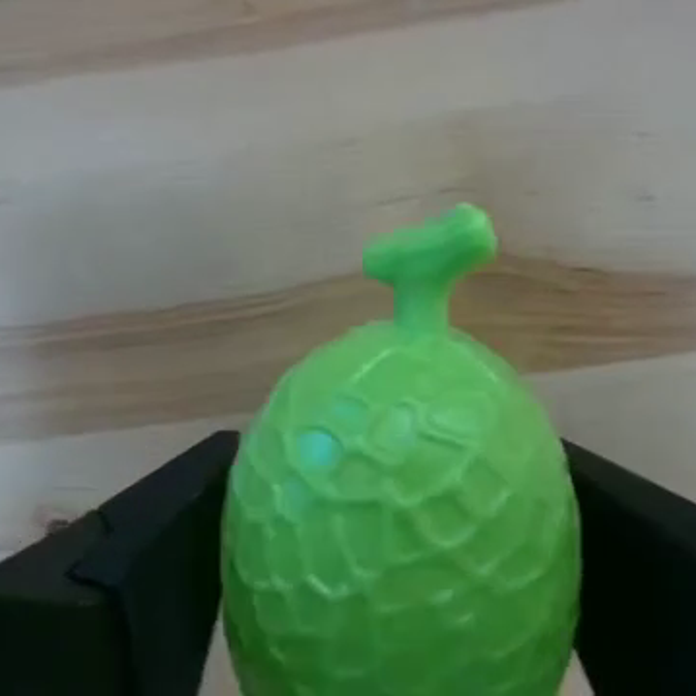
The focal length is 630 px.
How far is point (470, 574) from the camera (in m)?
0.07
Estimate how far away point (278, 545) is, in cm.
7.2
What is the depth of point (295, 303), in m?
0.11
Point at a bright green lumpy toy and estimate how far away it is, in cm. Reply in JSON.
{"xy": [402, 553], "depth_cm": 6.7}
